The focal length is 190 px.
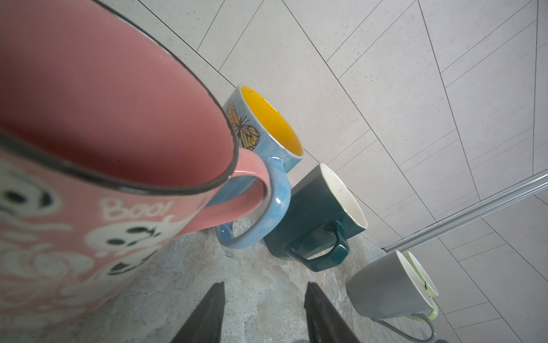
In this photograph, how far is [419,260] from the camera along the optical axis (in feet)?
2.339

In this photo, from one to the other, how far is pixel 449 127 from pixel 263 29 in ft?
1.479

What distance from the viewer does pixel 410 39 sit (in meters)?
0.302

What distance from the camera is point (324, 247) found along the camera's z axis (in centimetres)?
22.2

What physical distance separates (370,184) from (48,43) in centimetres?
59.1

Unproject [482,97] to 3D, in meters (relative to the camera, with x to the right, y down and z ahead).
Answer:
(0.439, -0.160, 0.386)

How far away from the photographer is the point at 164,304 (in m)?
0.139

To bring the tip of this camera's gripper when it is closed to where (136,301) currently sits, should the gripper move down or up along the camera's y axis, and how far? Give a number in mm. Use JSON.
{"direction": "down", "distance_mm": 24}

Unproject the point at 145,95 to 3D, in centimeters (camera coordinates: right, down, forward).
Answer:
(-6.1, -4.2, 9.8)

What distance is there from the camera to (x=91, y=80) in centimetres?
8.9

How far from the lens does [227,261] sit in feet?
0.647

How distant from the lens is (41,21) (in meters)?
0.070

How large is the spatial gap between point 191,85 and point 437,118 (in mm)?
519

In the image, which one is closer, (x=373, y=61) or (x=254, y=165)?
(x=254, y=165)

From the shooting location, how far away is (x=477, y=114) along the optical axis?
413mm

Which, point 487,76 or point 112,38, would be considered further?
point 487,76

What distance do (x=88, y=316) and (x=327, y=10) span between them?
1.258ft

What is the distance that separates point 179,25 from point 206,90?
0.234 metres

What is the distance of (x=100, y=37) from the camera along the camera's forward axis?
8.0cm

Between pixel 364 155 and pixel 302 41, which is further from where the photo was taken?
pixel 364 155

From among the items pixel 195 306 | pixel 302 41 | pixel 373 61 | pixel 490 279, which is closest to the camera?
pixel 195 306

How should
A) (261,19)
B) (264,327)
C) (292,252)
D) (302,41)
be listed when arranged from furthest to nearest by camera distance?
(302,41) > (261,19) > (292,252) > (264,327)

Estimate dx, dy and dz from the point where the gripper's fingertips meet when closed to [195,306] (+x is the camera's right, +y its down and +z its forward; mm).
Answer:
(-54, 41, 58)

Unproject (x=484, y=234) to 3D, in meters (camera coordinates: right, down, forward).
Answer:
(0.715, 0.156, 0.620)

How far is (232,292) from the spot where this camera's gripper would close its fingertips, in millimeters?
103

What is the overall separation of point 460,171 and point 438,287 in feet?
1.242

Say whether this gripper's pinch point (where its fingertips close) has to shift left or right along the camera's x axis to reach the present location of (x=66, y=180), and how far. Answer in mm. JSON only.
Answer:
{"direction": "left", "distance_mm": 38}
